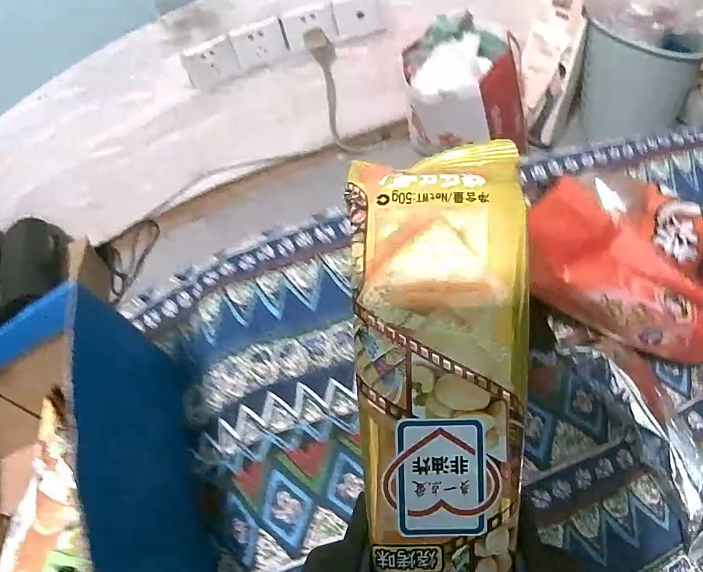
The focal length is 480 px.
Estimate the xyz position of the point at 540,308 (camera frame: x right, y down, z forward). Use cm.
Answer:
(10.7, 1.1, 25.7)

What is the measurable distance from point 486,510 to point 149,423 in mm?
207

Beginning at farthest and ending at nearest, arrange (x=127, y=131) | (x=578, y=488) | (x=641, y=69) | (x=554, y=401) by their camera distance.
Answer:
(x=127, y=131) > (x=641, y=69) > (x=554, y=401) > (x=578, y=488)

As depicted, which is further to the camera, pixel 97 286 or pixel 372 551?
pixel 97 286

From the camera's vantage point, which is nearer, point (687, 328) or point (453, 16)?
point (687, 328)

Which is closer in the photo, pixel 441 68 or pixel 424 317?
pixel 424 317

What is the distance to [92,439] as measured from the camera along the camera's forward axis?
179 millimetres

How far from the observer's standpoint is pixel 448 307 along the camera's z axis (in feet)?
0.315

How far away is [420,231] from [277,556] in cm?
19.2

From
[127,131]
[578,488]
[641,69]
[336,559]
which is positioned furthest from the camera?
[127,131]

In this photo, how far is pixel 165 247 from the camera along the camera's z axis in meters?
0.927

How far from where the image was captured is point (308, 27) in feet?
2.393

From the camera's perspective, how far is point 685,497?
18.4 centimetres

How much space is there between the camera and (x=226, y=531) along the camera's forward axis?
0.235 meters

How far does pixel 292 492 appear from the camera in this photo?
0.759ft

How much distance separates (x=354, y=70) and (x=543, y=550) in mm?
866

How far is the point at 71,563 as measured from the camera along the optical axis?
185mm

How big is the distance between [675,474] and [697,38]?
0.819m

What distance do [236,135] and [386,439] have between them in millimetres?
868

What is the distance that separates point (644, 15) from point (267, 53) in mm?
618

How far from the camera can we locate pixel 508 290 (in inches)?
3.75

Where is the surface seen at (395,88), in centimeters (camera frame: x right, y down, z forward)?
(6.9, -38.4, 86.6)

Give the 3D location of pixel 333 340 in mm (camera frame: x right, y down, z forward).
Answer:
(-11, 33, 289)
